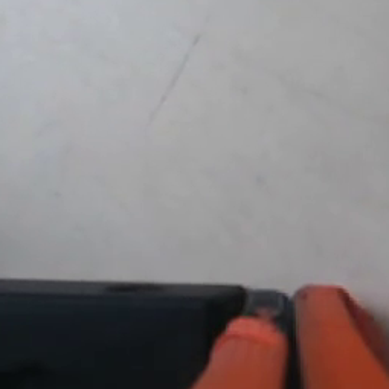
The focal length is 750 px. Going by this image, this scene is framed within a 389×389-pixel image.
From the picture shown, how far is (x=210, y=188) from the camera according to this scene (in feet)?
0.416

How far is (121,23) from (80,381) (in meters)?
0.061

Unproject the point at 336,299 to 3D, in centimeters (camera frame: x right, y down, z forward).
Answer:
(2.1, 1.6, 11.2)

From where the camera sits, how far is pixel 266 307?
10.8cm

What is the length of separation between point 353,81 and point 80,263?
2.19 inches

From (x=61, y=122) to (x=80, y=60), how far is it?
11mm

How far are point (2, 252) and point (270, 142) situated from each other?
0.051m

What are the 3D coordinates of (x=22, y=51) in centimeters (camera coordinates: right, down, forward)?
(-3.0, -2.6, 13.9)

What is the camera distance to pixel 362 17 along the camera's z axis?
0.120 meters

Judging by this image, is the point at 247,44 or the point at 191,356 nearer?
the point at 191,356

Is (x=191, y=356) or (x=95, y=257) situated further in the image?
(x=95, y=257)

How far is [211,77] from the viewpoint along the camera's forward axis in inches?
5.02

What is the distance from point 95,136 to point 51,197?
0.013 meters

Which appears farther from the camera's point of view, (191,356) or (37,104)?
(37,104)

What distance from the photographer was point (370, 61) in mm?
120

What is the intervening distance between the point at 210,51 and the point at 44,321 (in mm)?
51

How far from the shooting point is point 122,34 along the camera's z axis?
5.23 inches

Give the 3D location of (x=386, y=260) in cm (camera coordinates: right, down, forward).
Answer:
(3.0, 1.1, 11.8)

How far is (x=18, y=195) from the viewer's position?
138 mm

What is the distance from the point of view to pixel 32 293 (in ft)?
0.370

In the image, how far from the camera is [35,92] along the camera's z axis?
0.137 meters
